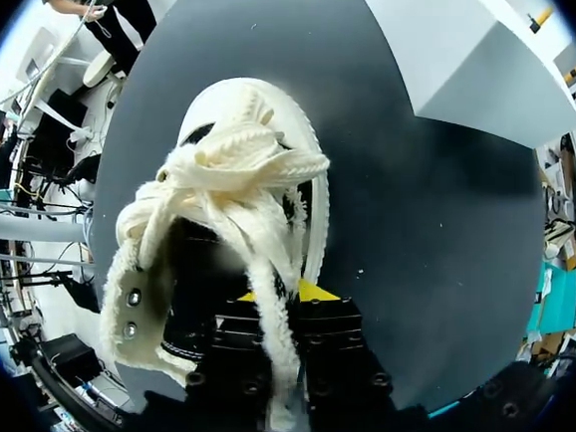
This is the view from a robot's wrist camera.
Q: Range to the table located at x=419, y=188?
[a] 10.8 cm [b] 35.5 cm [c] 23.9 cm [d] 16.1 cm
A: [d]
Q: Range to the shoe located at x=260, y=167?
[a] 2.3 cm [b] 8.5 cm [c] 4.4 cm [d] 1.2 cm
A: [b]
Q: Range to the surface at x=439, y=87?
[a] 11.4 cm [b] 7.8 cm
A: [a]
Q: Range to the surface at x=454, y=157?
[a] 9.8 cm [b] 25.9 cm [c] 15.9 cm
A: [c]
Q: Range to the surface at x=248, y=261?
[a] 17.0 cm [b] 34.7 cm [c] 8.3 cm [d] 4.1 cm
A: [c]
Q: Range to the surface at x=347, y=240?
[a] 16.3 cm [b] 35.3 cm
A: [a]
